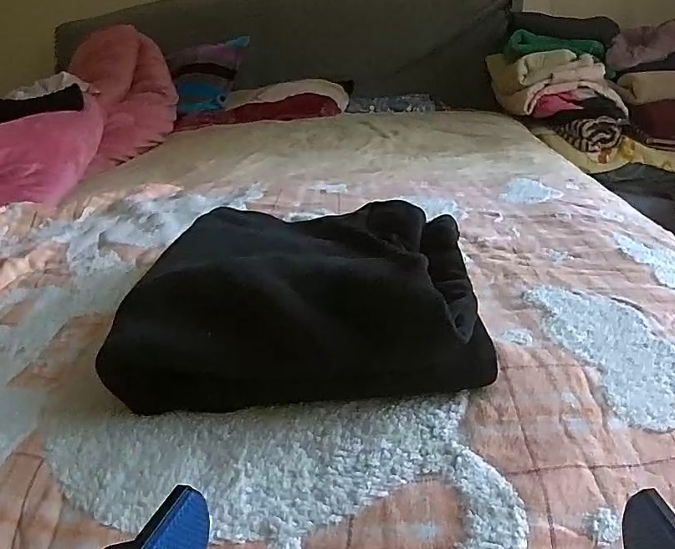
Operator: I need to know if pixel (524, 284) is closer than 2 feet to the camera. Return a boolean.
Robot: true
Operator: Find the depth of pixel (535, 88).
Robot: 5.0 feet
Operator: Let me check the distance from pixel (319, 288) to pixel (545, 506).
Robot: 0.5 feet
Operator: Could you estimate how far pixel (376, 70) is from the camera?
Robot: 6.5 feet
